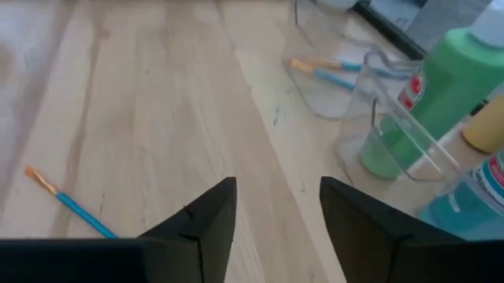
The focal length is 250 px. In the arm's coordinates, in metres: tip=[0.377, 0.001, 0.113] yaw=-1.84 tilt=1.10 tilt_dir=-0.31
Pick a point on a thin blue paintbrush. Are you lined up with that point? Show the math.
Thin blue paintbrush: at (30, 172)
Spot straight below the gripper: (254, 268)
Gap right in the image ≈ -0.200 m
Gap up in the image ≈ 0.069 m
Image right, in the arm's axes = (cos(yaw), sin(yaw)) = (cos(-1.84), sin(-1.84)) = (-0.266, -0.964)
Image up, in the arm's axes = (-sin(yaw), cos(yaw)) = (0.964, -0.266)
Move = gap right · image right + gap up · image up = -0.200 · (-0.266, -0.964) + 0.069 · (0.964, -0.266) = (0.120, 0.174) m
New position = tip + move = (0.377, 0.001) + (0.120, 0.174) = (0.497, 0.175) m
Length of the move = √(0.120² + 0.174²) = 0.211 m
Lined up (within 0.02 m)? 0.211 ≥ 0.02, so no
